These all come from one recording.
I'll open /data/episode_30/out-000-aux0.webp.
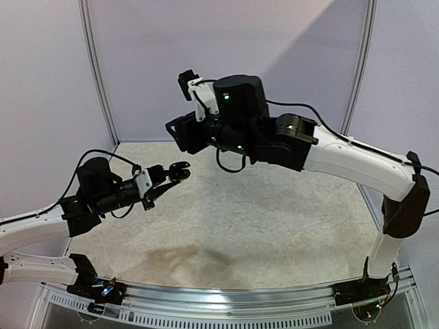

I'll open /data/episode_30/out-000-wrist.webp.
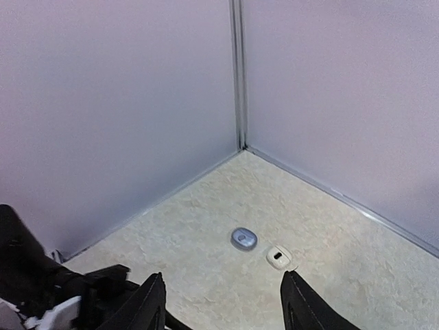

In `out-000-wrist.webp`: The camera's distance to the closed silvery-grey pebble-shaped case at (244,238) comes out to 20 inches.
